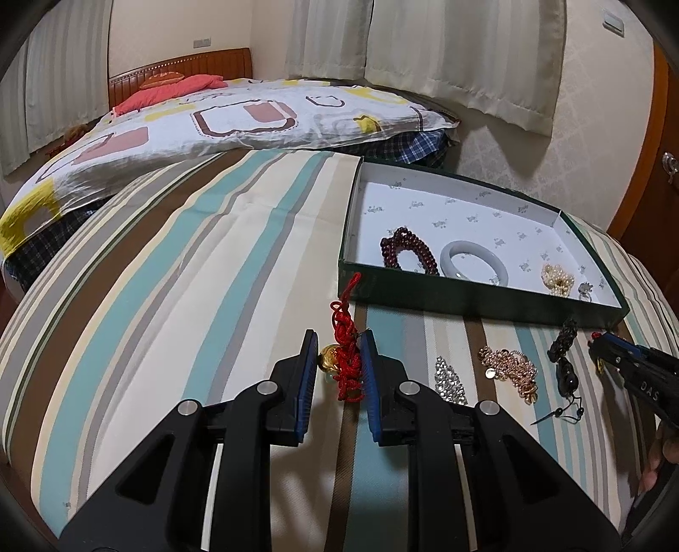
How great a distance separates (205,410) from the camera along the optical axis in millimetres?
61

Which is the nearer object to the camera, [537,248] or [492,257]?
[492,257]

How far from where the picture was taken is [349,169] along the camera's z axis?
0.36 m

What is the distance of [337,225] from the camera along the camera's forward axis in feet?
0.82

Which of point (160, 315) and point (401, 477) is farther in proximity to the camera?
point (160, 315)

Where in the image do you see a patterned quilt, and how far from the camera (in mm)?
[238, 119], 518 mm

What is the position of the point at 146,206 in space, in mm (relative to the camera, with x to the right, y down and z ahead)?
(-255, -90, 268)

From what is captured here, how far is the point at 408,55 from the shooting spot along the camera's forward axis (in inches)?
29.88

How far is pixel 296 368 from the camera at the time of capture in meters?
0.09

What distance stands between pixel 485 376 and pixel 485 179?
3.272 ft

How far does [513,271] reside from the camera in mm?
225

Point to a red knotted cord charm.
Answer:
(346, 370)

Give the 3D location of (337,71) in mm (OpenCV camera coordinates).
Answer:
(-10, -1019, 1024)

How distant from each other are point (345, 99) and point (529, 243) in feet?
2.43

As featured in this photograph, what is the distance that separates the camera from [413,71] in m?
0.79

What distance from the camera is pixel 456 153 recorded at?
93.6 centimetres

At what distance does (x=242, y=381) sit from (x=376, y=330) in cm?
9.0

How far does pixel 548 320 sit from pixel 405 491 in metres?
0.18

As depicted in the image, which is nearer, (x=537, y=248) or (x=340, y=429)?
(x=340, y=429)
